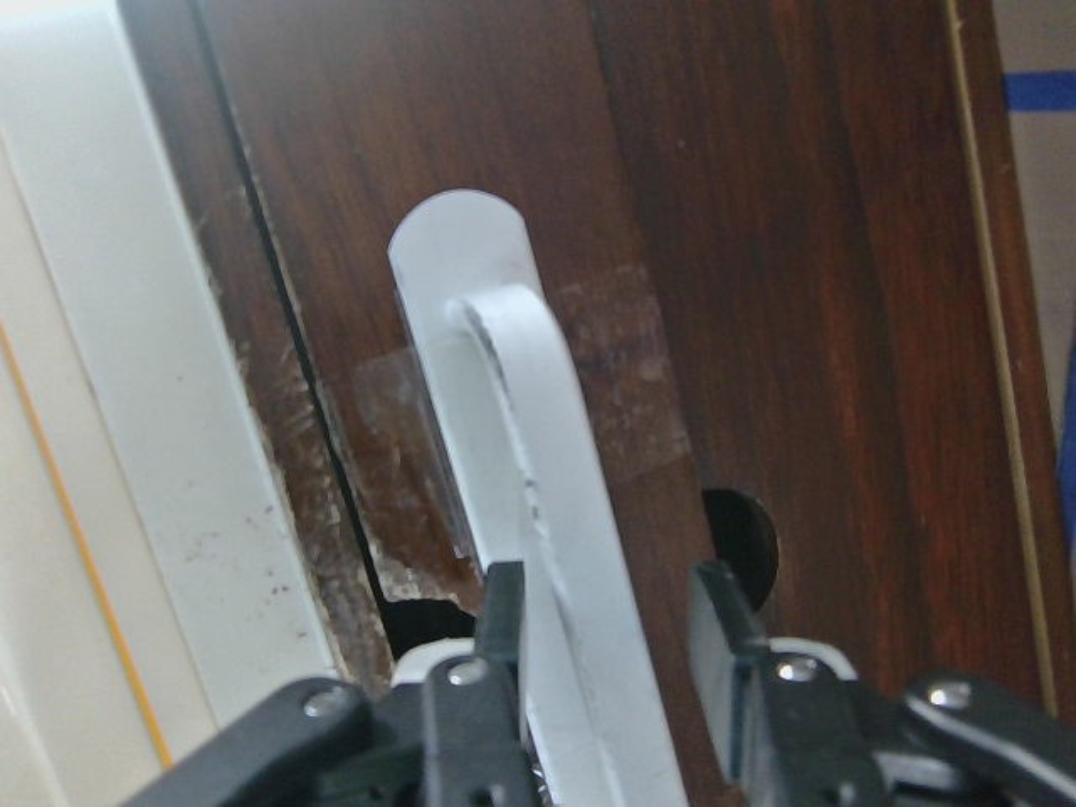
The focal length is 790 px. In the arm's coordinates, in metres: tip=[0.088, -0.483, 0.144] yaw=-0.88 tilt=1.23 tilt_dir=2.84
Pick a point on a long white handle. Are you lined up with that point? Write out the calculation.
Long white handle: pixel (557, 505)
Going straight down, the gripper lands at: (608, 590)
Offset right in the picture ~ -0.007 m
Offset up in the picture ~ 0.023 m
Picture right, in the arm's axes = (cos(yaw), sin(yaw)) = (cos(-0.88), sin(-0.88)) = (0.637, -0.771)
Picture up, in the arm's axes = (-sin(yaw), cos(yaw)) = (0.771, 0.637)
Move = offset right * picture right + offset up * picture up = -0.007 * (0.637, -0.771) + 0.023 * (0.771, 0.637) = (0.013, 0.020) m
New position = tip + move = (0.088, -0.483) + (0.013, 0.020) = (0.101, -0.463) m
Length of the move = sqrt(0.013**2 + 0.020**2) = 0.024 m
Lined up (within 0.02 m)? 0.024 >= 0.02, so no
